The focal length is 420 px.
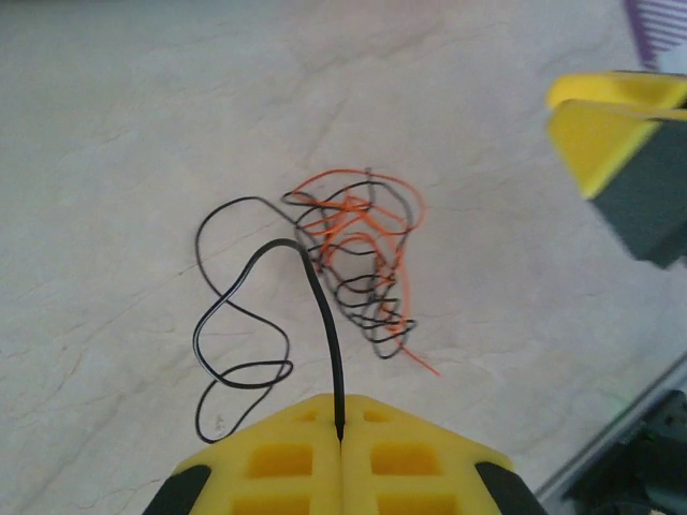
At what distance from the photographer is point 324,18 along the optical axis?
0.980 ft

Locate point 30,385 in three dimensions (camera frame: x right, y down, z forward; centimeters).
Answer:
(-14.3, 5.9, 19.5)

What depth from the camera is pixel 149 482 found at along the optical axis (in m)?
0.212

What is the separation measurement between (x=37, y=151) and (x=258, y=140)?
4.59 inches

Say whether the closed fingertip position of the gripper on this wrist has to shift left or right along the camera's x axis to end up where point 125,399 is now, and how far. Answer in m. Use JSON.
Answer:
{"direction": "left", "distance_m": 0.108}

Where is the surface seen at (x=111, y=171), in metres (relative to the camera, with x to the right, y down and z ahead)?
(-0.120, -0.047, 0.222)

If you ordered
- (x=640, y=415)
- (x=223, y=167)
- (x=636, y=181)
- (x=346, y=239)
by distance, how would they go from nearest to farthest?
(x=636, y=181) → (x=223, y=167) → (x=346, y=239) → (x=640, y=415)

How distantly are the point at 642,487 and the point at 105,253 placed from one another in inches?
18.51

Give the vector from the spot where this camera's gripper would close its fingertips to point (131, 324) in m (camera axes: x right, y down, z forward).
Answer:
(-0.108, -0.001, 0.125)

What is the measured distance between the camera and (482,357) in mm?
327

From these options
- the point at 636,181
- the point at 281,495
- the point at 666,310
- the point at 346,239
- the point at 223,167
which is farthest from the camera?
the point at 666,310

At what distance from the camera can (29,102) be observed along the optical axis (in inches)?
8.23

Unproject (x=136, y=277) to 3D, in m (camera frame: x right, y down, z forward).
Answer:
(-0.106, 0.010, 0.222)

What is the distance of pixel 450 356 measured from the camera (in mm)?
312

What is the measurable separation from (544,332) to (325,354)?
212 mm

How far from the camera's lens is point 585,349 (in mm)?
387

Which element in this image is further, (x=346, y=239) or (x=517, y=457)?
(x=517, y=457)

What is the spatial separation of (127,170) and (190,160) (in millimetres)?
34

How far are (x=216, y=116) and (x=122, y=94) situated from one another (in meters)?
0.051

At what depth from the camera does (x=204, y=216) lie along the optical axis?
0.242 metres

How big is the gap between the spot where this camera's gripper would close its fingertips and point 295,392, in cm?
16.9

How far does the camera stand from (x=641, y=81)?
0.673 ft

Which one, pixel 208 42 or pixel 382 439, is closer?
pixel 382 439

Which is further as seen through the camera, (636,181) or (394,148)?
(394,148)

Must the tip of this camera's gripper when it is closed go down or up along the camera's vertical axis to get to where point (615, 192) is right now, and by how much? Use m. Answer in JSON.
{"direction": "up", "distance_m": 0.061}

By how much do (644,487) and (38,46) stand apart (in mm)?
552

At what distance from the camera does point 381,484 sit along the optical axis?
0.058 meters
